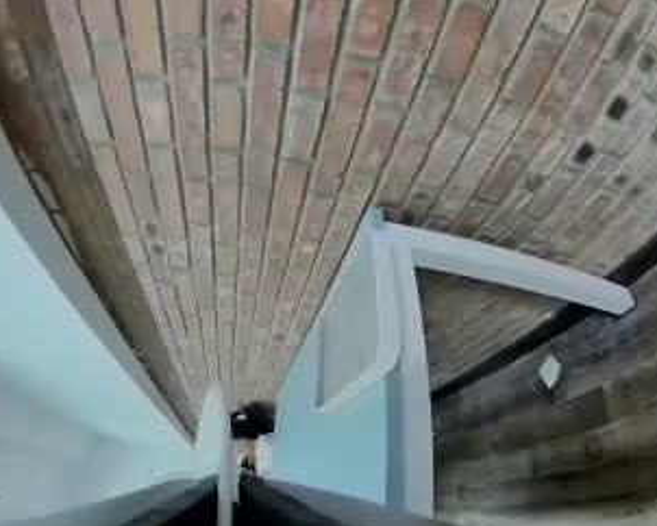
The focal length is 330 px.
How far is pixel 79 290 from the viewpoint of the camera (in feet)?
2.356

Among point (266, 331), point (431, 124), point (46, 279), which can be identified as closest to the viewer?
point (431, 124)

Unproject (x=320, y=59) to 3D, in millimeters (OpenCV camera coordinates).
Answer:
(1, -282, 437)

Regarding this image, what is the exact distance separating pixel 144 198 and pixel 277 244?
0.304m

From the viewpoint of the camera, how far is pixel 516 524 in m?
0.847

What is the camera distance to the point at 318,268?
792 millimetres

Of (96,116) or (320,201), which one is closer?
(96,116)

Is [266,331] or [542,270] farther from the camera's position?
[266,331]

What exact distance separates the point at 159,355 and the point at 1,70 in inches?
48.37

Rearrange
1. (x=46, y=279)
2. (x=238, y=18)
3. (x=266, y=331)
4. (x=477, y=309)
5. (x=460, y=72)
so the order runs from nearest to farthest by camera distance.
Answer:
(x=238, y=18)
(x=460, y=72)
(x=46, y=279)
(x=477, y=309)
(x=266, y=331)

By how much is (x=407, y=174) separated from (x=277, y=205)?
24.5 cm

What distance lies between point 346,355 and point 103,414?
2487 mm

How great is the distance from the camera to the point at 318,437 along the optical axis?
667 mm

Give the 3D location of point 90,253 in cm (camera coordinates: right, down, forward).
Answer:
(-62.3, -4.6, 72.5)

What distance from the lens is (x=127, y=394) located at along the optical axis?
137.3cm

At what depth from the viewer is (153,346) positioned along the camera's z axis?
1.207 meters

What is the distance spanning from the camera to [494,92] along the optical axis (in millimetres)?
469

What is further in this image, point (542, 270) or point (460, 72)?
point (542, 270)

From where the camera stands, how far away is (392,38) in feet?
1.365

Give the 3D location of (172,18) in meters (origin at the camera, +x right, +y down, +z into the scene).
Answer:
(-0.185, -0.340, 0.367)

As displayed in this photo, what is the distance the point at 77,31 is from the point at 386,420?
0.689 meters

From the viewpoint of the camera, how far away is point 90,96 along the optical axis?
16.75 inches

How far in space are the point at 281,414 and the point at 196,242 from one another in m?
0.917
